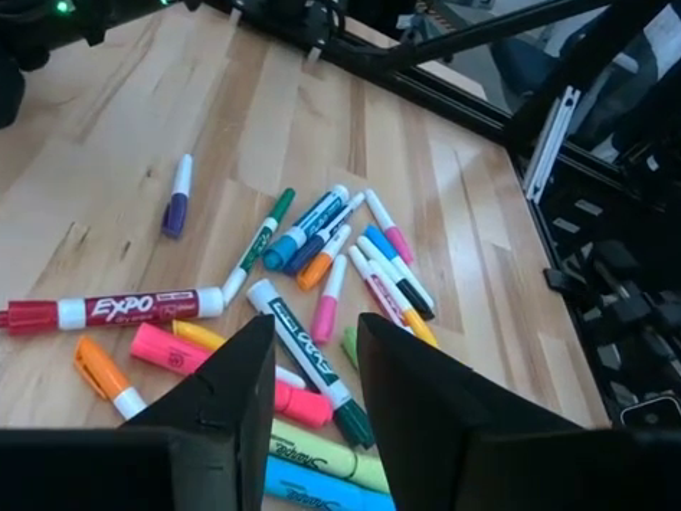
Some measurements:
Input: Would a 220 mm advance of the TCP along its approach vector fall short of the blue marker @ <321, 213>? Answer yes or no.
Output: Yes
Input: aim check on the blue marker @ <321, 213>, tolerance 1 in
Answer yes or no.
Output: No
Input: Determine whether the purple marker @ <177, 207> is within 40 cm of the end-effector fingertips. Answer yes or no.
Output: Yes
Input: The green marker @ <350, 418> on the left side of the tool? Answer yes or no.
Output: No
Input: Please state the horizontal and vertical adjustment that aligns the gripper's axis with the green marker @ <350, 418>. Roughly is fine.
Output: 3 cm to the right, 13 cm down
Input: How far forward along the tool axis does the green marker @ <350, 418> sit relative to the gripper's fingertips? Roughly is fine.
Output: About 13 cm
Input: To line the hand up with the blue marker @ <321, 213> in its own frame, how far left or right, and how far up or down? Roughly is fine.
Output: 2 cm to the right, 4 cm down
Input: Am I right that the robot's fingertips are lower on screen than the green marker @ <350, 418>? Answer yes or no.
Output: No
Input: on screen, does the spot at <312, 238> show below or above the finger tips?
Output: Above
